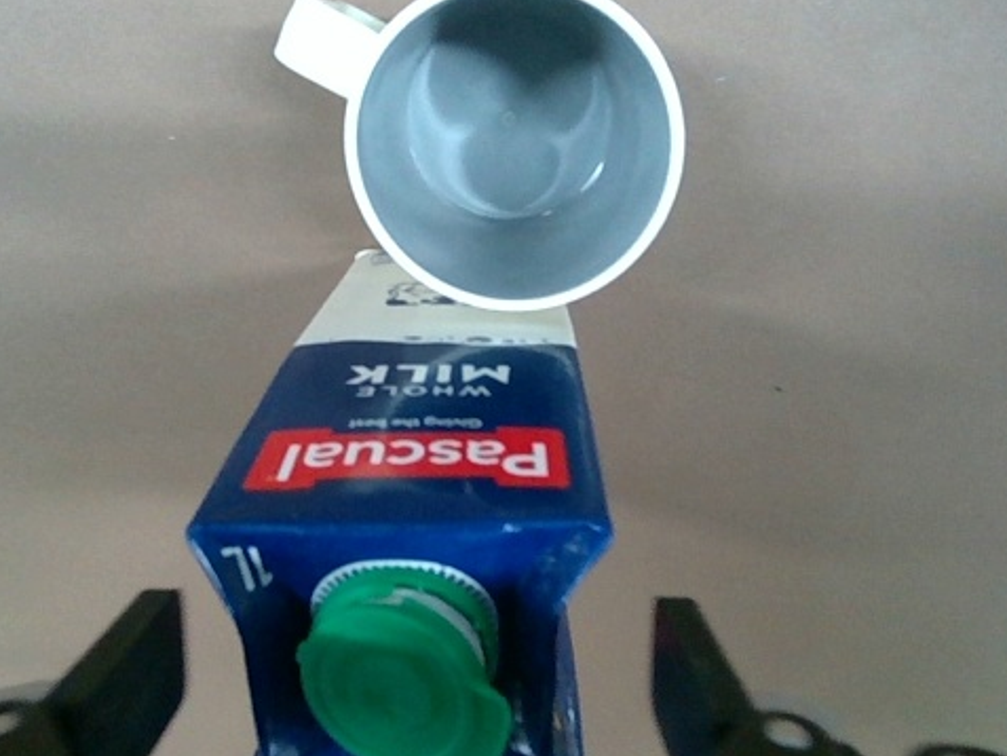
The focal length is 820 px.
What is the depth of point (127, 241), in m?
0.31
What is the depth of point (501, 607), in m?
0.13
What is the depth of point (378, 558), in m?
0.13
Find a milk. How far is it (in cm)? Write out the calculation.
Pixel: (400, 613)
Edge pixels: (191, 542), (609, 542)
Size in pixels = 609 − 191 = 418 px
True size ≈ 6.5 cm
Depth = focal length × true size ÷ size in pixels = 820 × 6.5 ÷ 418 = 12.8 cm
